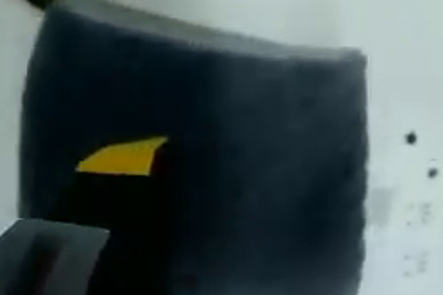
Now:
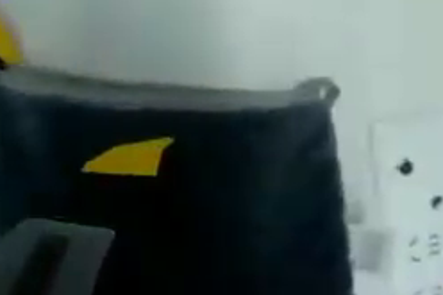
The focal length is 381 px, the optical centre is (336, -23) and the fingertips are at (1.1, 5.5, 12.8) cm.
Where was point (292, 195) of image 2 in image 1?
[328, 137]
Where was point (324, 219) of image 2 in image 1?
[349, 165]
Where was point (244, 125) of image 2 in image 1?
[292, 72]
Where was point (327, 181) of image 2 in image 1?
[357, 130]
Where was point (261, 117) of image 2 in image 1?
[310, 66]
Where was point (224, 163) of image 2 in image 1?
[263, 107]
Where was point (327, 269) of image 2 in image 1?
[350, 207]
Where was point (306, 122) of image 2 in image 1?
[346, 76]
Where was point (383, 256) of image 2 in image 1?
[382, 215]
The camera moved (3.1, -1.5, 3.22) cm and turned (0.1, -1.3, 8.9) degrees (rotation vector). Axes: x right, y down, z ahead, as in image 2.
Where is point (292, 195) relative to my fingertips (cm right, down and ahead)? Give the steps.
Match in image 1: (328, 137)
Lens distortion: too large to triangulate
Depth ≈ 14.4 cm
Right of the camera ≈ -1.9 cm
Down from the camera ≈ 9.4 cm
From the fingertips = (right, down, depth) − fingertips = (-1.9, 9.4, 14.4) − (1.1, 5.5, 12.8) = (-3.0, 3.9, 1.6) cm
Is that point where the fingertips would close? no
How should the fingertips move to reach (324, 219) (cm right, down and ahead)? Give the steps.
Match in image 1: (349, 165)
Lens distortion: too large to triangulate
Depth ≈ 14.4 cm
Right of the camera ≈ -0.6 cm
Down from the camera ≈ 10.7 cm
From the fingertips = (right, down, depth) − fingertips = (-0.6, 10.7, 14.4) − (1.1, 5.5, 12.8) = (-1.7, 5.2, 1.6) cm
Is that point where the fingertips would close? no
